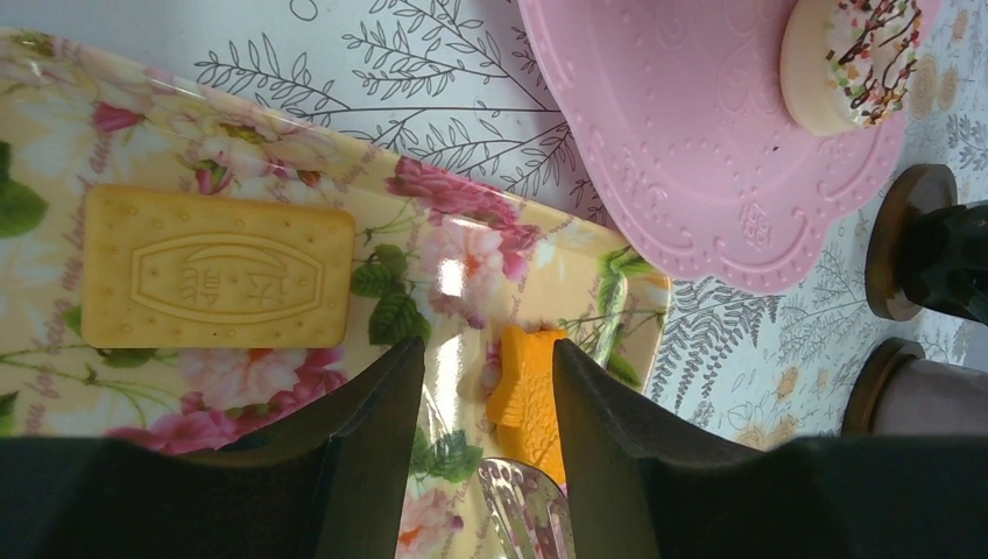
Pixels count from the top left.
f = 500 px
> What's the camera depth reading for the floral tray located at (471,255)? Give it in millimeters. Reply in plain English.
Around 159 mm.
> How far do I need to slide sideways to line up with the yellow biscuit located at (217,273)? Give it in millimeters. Reply in plain English.
About 62 mm to the left.
> How far is the orange fish-shaped cake located at (523,398) laterally from where the fingertips are? Give it in millimeters. Reply in plain English.
11 mm to the right or so.
> left/right distance from the fingertips to the floral tray located at (471,255)
Give it in millimeters. Reply in plain English.
That's 6 mm to the left.
